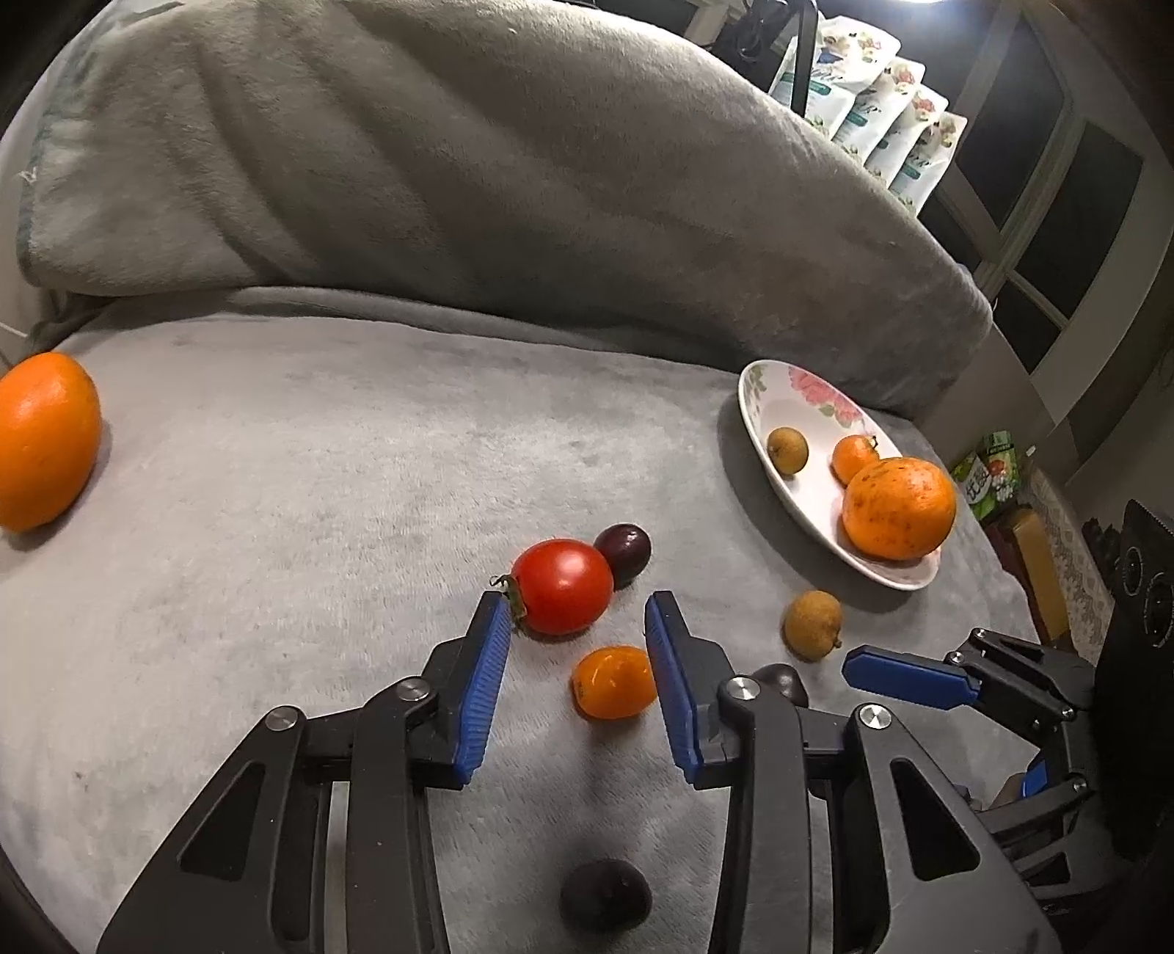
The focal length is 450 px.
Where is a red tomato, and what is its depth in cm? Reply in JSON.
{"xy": [564, 577], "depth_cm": 13.6}
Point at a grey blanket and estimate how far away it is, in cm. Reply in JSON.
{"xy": [523, 160], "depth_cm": 16.9}
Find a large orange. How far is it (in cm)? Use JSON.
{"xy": [899, 505], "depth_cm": 19.1}
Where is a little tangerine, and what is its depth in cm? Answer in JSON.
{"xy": [613, 684], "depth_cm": 12.6}
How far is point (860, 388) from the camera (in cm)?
37.3
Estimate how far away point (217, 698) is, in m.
0.09
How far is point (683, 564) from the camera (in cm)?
18.6
